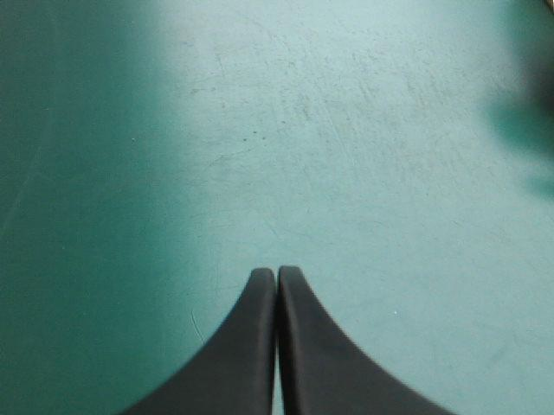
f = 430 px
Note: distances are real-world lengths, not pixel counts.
Input: Kindly provide the distance between the spot at (307,37) and the spot at (178,186).
Output: About 26.0 centimetres
Input: Looking from the camera, how much further away is the spot at (416,100) than the spot at (178,186)?
Output: About 11.7 centimetres
Input: Please tell me whether the spot at (449,379) or the spot at (528,266) is farther from the camera.
Output: The spot at (528,266)
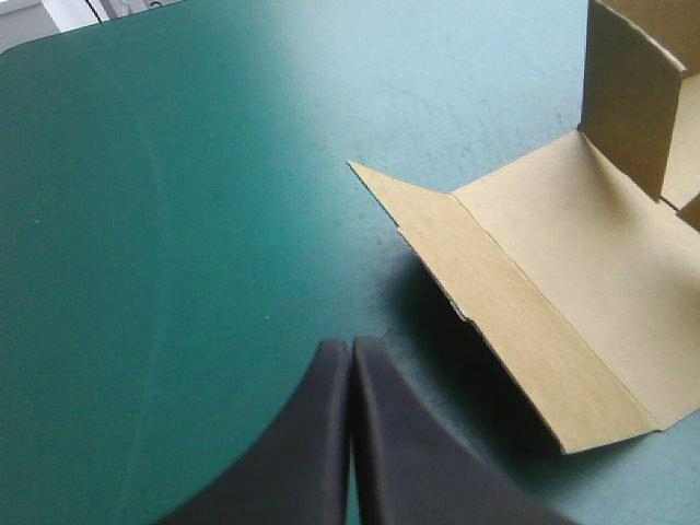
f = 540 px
Input: Kindly provide the distance between the spot at (448,240) and the spot at (103,252).
Output: About 24.0 centimetres
Input: Looking from the camera, how much further away is the spot at (481,107) than the spot at (82,422)?
Output: About 12.9 centimetres
Input: Please tell me whether the spot at (84,189) or the spot at (448,240) is farther from the camera.
Output: The spot at (84,189)
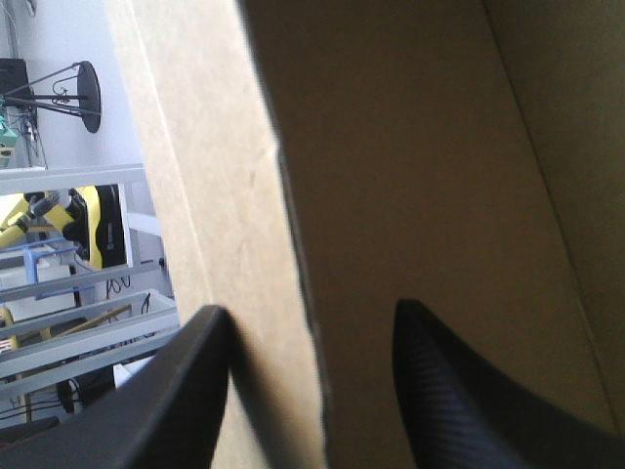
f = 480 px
Input: Kindly provide the distance between the spot at (211,403) and the spot at (233,315).
Output: About 2.2 centimetres
Input: Looking from the camera, how much further away is the spot at (605,393) than the spot at (231,179)?
Output: About 9.3 centimetres
Input: Please tell me whether the spot at (150,245) or the spot at (211,403) is farther from the camera.
Output: The spot at (150,245)
